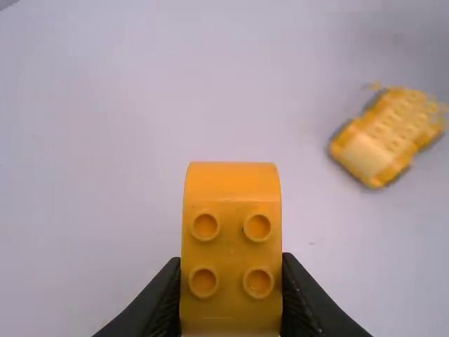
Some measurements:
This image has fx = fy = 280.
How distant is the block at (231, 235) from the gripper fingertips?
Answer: 1.8 centimeters
